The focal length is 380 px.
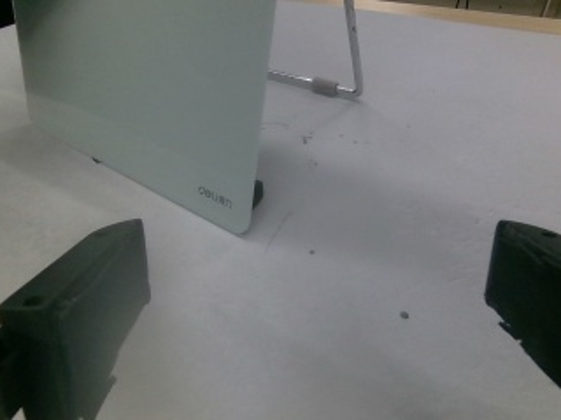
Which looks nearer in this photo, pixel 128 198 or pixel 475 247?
pixel 475 247

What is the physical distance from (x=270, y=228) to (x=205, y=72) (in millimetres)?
76

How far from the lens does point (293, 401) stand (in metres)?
0.13

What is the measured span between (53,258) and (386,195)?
166 mm

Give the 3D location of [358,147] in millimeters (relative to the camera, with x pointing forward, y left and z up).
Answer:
(231, -47, 38)

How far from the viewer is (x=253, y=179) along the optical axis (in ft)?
0.54

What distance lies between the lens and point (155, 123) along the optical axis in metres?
0.19

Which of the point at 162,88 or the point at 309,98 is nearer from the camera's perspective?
the point at 162,88

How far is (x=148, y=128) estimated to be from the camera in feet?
0.65

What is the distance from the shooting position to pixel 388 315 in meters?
0.15

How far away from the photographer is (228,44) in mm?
151

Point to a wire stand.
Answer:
[355,60]

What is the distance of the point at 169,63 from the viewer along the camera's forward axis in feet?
0.57

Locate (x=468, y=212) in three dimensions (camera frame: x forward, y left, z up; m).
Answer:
(0.184, -0.091, -0.001)

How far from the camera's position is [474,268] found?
16.0 cm

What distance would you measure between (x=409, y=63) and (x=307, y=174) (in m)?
0.16

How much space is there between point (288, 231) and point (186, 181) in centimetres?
5.7
